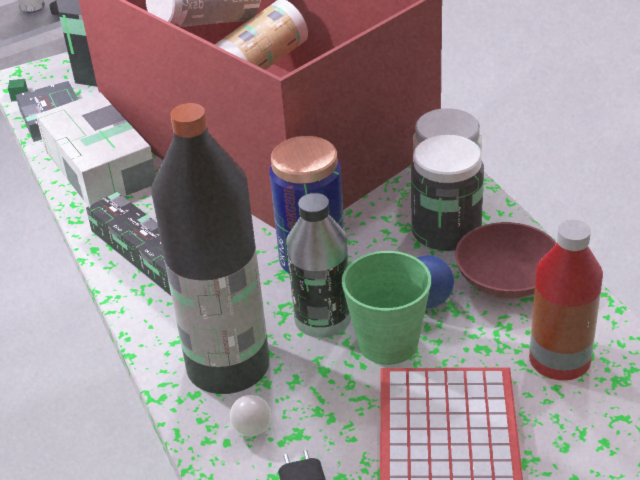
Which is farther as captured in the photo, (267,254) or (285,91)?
(267,254)

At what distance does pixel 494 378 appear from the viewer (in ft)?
3.606

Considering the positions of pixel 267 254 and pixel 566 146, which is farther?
pixel 566 146

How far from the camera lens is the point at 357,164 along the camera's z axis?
4.359 feet

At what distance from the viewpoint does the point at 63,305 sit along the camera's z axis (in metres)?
2.251

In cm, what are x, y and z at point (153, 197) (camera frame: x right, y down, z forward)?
(-15.0, -3.8, 100.1)

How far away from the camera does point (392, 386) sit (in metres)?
1.099

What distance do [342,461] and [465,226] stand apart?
33.4 cm

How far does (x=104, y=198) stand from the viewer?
133.3cm

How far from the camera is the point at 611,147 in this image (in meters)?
2.557

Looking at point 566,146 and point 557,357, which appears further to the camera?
point 566,146

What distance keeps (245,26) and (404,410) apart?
23.74 inches

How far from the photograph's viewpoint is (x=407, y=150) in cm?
139.2

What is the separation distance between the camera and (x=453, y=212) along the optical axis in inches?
48.61

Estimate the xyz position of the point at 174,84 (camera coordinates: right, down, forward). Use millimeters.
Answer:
(-175, -187, 1334)

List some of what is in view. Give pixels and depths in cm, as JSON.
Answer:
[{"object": "ball", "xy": [250, 415], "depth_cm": 105.7}, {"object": "bowl", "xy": [503, 258], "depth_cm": 125.6}]

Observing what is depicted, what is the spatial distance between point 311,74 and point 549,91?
167.1 centimetres

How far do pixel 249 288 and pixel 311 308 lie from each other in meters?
0.114
